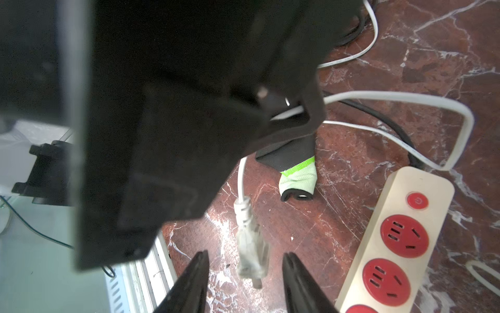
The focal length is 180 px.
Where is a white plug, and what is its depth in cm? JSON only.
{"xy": [252, 246], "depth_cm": 10.4}
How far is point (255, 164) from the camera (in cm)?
28.4
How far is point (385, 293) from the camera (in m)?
0.165
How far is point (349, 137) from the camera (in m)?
0.244
